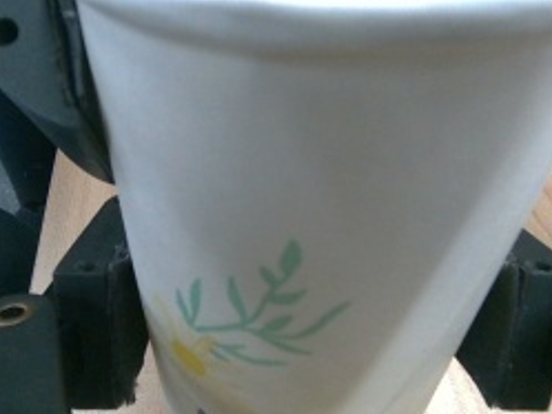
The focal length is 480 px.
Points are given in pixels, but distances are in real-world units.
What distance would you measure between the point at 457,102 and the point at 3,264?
273 mm

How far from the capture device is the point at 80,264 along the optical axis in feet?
0.232

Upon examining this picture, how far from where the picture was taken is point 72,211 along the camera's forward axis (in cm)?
22.8

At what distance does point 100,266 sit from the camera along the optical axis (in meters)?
0.069

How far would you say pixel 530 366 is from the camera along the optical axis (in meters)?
0.074

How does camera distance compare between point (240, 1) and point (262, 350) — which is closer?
point (240, 1)

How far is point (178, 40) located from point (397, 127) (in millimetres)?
19

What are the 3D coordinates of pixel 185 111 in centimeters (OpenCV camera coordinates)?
(-0.8, -0.8, 4.2)

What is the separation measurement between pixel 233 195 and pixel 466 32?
24 millimetres

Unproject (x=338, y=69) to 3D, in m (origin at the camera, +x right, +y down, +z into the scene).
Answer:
(0.005, -0.011, 0.037)

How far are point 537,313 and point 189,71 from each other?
62 millimetres

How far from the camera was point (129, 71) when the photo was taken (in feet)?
0.139

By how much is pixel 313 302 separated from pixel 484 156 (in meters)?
0.024

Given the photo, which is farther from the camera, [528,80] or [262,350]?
[262,350]

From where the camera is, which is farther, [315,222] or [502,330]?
[502,330]

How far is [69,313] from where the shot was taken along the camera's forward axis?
6.9cm

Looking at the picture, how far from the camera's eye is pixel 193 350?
66 mm

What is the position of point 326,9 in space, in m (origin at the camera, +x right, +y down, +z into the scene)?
(0.004, -0.014, 0.034)

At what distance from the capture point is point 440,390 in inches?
6.68

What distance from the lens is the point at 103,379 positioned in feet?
0.235
